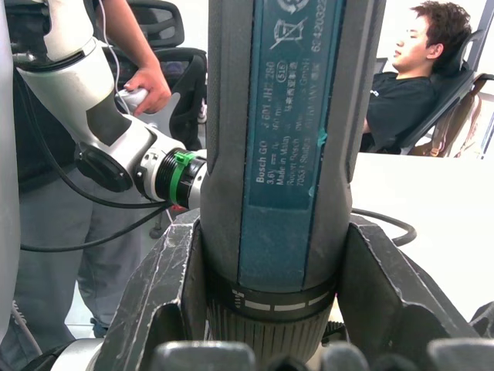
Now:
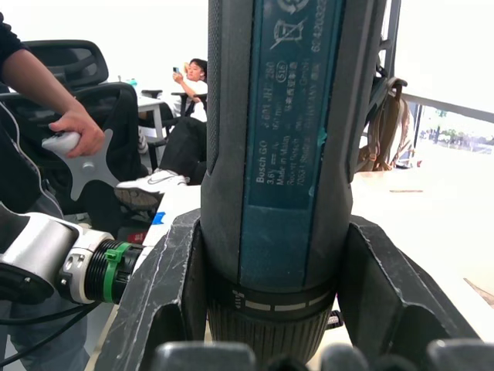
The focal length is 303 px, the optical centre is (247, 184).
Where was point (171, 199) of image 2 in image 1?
hidden
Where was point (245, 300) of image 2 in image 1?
on the gripper
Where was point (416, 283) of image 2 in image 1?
on the gripper
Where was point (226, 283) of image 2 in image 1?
on the gripper
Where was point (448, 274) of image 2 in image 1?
out of view
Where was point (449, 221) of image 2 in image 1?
out of view
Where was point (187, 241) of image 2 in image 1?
on the gripper
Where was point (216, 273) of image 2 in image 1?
on the gripper
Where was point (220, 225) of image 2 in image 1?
on the gripper
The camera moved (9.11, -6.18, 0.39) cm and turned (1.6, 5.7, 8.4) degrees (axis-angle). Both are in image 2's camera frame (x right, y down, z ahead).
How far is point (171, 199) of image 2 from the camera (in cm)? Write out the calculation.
In image 1: hidden, so can't triangulate
Estimated depth ≈ 58.2 cm
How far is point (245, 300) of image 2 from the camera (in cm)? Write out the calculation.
In image 1: it moves with the camera, so can't triangulate
Estimated depth ≈ 7.3 cm
